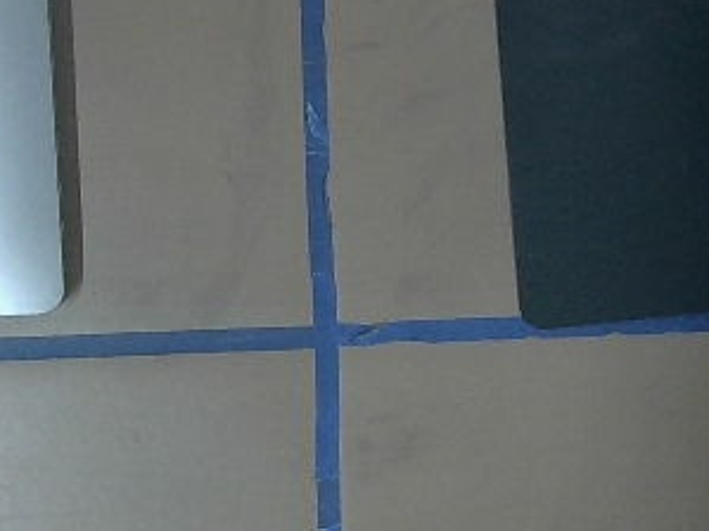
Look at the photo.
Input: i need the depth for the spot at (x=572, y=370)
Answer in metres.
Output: ~0.471 metres
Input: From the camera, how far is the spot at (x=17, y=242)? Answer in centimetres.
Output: ~44.4 centimetres
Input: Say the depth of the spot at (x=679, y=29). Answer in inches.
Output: ~17.8 inches
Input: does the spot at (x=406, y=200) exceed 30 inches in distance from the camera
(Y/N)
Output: N
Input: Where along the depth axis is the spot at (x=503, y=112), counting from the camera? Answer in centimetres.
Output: ~45.4 centimetres
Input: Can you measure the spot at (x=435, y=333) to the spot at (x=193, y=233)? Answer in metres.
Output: ~0.110 metres
